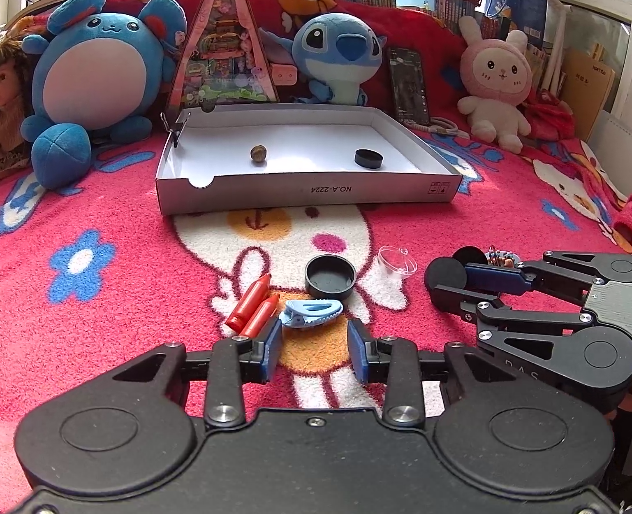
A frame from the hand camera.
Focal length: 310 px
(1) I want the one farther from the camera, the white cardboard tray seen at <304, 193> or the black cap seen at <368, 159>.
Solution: the black cap
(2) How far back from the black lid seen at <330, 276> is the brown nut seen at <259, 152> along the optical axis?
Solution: 4.0 in
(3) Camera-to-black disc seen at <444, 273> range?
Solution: 8.3 in
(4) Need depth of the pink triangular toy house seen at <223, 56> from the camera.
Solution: 13.8 in
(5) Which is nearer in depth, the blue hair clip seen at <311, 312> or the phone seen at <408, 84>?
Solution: the blue hair clip
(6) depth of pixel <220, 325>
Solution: 6.7 in
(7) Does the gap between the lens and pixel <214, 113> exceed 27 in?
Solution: no
